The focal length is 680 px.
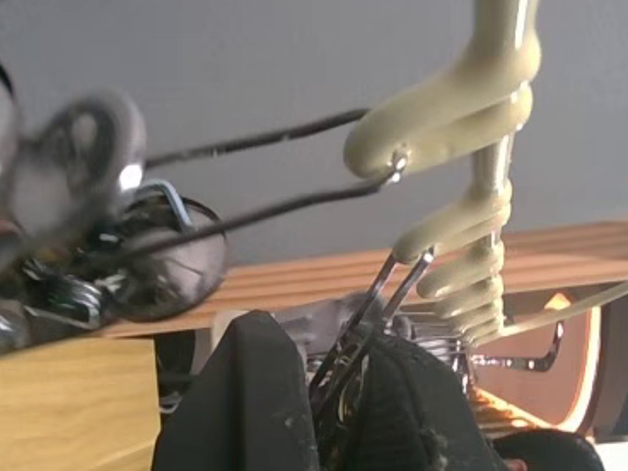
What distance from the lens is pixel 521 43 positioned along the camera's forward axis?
4.71 inches

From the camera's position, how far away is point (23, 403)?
0.42 meters

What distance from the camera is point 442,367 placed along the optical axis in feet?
0.28

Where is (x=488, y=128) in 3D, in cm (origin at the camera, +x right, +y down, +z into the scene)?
(3.1, -1.9, 12.5)

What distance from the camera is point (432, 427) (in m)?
0.07

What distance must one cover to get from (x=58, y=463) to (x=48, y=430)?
23mm

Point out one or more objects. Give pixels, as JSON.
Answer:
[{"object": "silver clip", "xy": [369, 311]}]

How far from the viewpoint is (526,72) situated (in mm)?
122

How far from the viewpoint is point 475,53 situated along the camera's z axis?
4.76 inches

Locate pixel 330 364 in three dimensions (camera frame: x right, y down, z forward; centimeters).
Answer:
(0.2, 1.8, 9.5)

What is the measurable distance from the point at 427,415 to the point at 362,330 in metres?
0.02

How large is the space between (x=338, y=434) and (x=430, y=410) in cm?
1.5

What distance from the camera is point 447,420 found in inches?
2.90

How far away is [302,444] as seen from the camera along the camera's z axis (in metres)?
0.07
